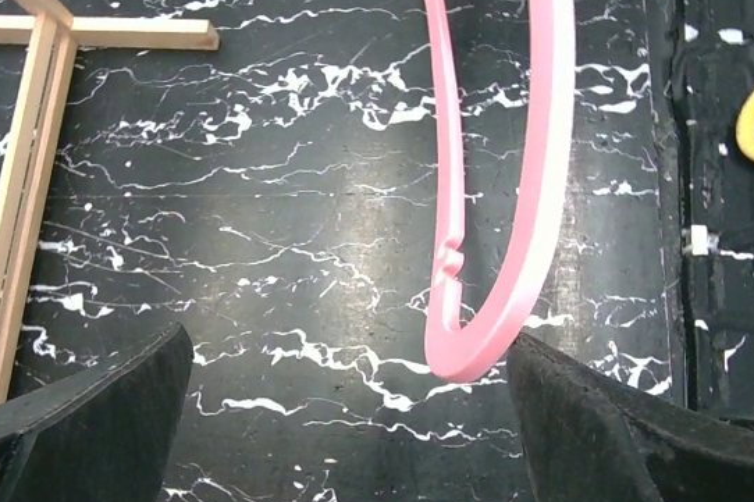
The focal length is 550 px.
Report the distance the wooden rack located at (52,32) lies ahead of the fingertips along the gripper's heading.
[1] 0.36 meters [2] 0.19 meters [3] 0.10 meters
[1] 0.36 meters
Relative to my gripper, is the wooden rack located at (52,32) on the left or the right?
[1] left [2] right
[1] left
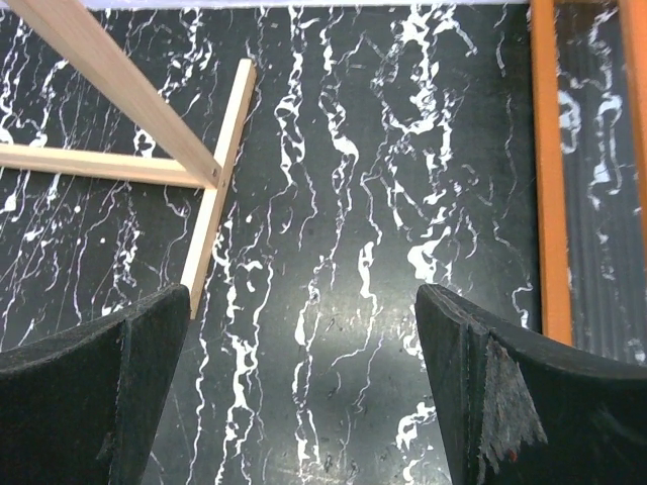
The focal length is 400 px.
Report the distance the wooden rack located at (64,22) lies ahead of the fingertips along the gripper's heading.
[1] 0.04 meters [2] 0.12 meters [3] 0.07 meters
[2] 0.12 meters
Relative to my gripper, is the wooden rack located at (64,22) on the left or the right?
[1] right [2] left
[2] left
